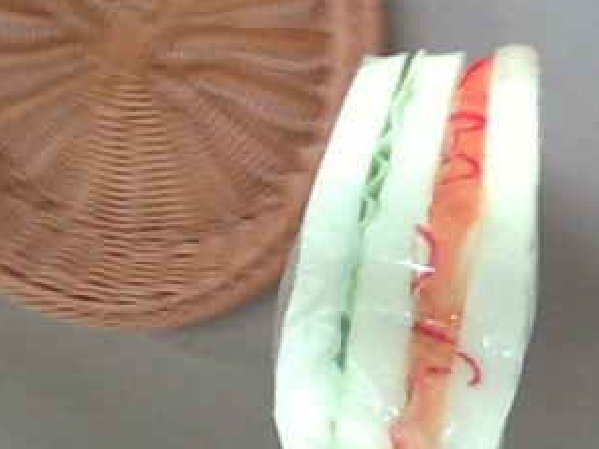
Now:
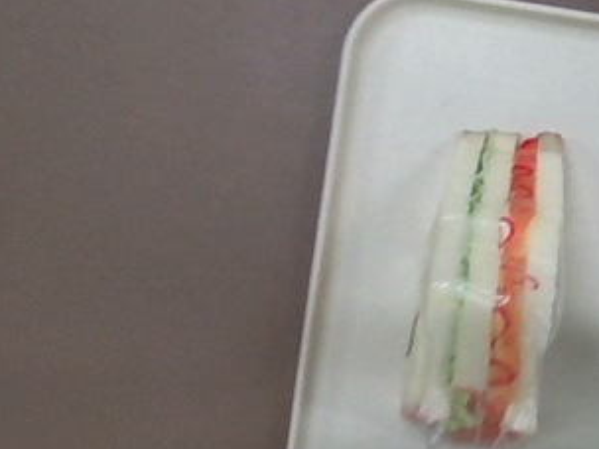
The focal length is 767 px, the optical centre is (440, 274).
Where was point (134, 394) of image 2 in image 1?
[593, 418]
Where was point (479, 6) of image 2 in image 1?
out of view
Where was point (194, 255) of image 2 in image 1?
out of view
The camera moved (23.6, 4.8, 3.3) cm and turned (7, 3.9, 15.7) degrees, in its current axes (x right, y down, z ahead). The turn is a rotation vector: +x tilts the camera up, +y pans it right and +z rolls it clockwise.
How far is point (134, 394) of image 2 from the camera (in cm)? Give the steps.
Match in image 1: (593, 418)
Lens distortion: small
Corrected for the turn = (593, 418) rotated by (-7, -3.9, -15.7) degrees = (590, 473)
Shift in x = 590 − 134 = 456 px
Pixels from centre = 590 − 440 = 150 px
Depth = (focal length × move right − pixels from centre × move ahead) / shift = (767 × 23.6 − 150 × 3.3) / 456 = (18101.2 − 495) / 456 = 17606.2 / 456 = 38.6 cm
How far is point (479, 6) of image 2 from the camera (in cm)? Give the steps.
Match in image 1: out of view, so can't triangulate
Depth ≈ 33.9 cm
